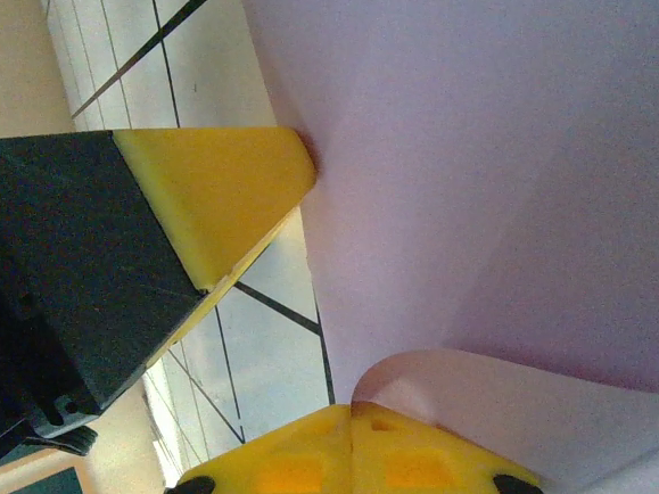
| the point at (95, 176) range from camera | 8.5 centimetres |
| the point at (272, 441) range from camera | 7.4 centimetres |
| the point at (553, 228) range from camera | 6.3 centimetres |
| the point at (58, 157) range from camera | 8.5 centimetres |
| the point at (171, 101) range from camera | 19.7 centimetres |
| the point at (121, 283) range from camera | 8.8 centimetres |
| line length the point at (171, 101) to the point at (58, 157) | 12.3 centimetres |
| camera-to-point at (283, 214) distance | 10.0 centimetres |
